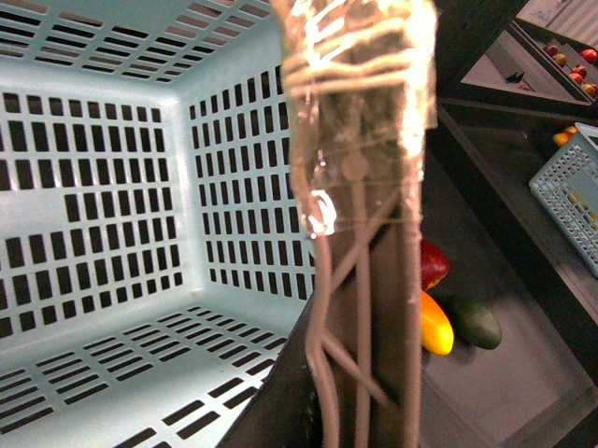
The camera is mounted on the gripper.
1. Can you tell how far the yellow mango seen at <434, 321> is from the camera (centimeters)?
52.4 cm
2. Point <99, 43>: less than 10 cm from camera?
no
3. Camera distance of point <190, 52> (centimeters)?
26.8 cm
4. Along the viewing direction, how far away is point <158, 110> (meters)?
0.325 m
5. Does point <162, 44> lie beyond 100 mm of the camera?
yes
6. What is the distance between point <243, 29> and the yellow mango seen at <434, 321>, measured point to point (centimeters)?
44.4 cm
